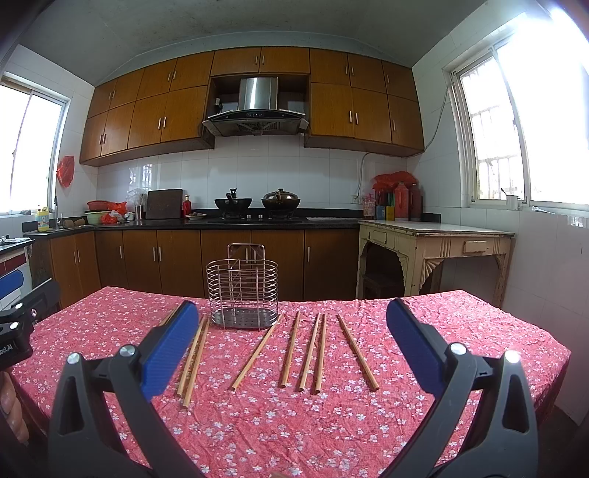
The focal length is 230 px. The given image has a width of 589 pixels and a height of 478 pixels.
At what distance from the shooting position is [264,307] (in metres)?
0.52

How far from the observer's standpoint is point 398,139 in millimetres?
1720

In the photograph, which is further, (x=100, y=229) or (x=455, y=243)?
(x=100, y=229)

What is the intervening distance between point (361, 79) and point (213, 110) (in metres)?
1.40

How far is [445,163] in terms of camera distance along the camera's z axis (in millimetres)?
1475

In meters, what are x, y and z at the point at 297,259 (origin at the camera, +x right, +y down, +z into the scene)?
(0.030, 0.134, 1.593)

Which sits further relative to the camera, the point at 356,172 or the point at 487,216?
the point at 356,172

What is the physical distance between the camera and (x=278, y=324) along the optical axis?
1.521 feet

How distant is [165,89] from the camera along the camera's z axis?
1.50m

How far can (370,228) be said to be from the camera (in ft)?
4.37

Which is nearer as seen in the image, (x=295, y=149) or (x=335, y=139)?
(x=335, y=139)

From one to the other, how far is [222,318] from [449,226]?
1348 millimetres

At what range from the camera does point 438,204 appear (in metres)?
1.63

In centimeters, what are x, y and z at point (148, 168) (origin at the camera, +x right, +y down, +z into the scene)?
(-153.0, -74.9, 194.7)

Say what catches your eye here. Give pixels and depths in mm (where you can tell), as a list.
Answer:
- holder (242, 291)
- chopsticks (291, 349): 362 mm

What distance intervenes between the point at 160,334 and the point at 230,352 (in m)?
0.31

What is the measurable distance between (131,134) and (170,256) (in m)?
1.25

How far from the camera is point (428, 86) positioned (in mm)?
1457
